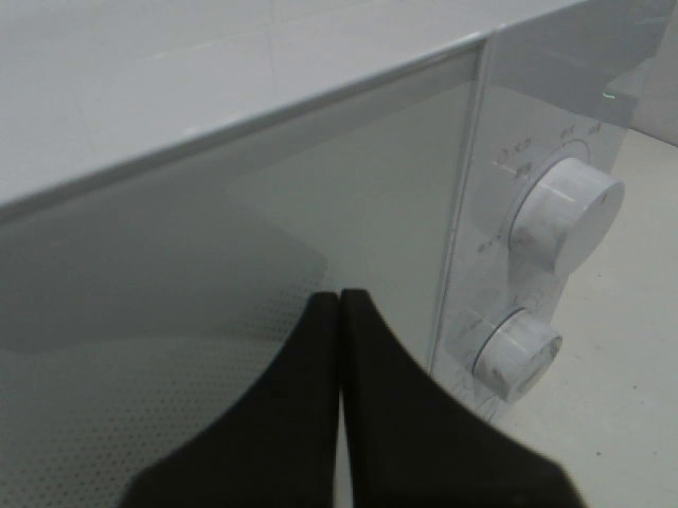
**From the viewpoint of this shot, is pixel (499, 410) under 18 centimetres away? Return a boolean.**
false

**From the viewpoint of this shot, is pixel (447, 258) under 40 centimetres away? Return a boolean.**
true

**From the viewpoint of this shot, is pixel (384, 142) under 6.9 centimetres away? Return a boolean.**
false

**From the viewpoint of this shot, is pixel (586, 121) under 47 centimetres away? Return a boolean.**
true

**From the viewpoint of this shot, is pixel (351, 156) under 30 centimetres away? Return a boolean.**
true

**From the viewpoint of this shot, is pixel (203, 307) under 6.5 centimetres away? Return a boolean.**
false

